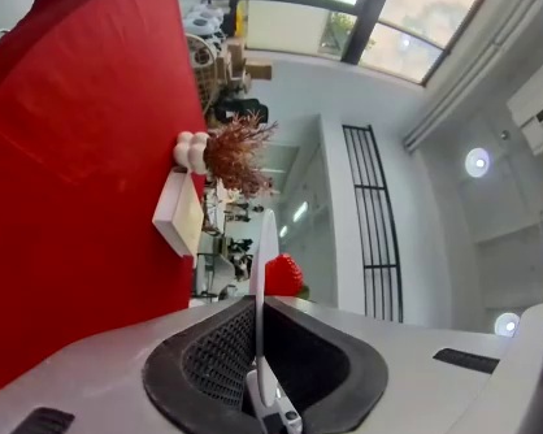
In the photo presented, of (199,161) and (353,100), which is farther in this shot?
(353,100)

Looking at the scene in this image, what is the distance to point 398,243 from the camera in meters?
3.34

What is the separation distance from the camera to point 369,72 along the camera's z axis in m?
2.88

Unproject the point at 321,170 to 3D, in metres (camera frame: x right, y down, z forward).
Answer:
(1.103, -0.998, 4.187)

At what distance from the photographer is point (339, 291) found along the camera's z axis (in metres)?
2.95

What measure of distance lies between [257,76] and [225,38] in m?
0.75

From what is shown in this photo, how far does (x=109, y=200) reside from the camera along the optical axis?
221 mm

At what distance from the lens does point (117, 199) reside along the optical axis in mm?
239

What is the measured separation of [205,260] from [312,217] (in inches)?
116.51

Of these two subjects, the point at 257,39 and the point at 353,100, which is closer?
the point at 257,39

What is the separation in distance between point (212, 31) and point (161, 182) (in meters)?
2.31

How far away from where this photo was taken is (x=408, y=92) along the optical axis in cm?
307.3

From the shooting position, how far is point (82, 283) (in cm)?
17.2

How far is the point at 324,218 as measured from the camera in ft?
13.20

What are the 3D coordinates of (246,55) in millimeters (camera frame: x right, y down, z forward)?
(-374, -2664, 2617)

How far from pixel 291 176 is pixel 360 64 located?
3307 millimetres

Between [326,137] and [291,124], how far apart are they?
881 mm

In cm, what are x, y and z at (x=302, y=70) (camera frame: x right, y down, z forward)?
(56.7, -248.1, 284.5)

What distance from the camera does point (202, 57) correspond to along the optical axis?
1.75m

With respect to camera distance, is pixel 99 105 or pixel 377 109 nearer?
pixel 99 105

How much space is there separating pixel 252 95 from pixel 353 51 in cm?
202.4

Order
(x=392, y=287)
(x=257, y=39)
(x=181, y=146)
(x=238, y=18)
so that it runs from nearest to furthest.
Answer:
(x=181, y=146), (x=238, y=18), (x=257, y=39), (x=392, y=287)

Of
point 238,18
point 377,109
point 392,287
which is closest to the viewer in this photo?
point 238,18
